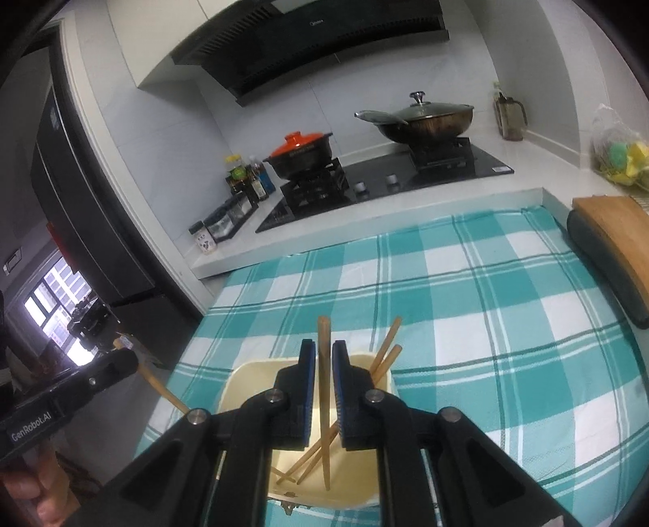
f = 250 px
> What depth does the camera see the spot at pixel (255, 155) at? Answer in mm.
About 1029 mm.
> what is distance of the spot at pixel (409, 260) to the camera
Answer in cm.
About 45.0 cm.
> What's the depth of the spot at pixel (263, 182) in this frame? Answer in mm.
About 1023 mm.
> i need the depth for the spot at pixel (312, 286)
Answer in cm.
About 51.0 cm.
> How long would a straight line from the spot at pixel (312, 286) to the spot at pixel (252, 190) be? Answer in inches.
About 27.1 in.
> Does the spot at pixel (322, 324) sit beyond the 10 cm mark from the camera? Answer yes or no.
Yes.
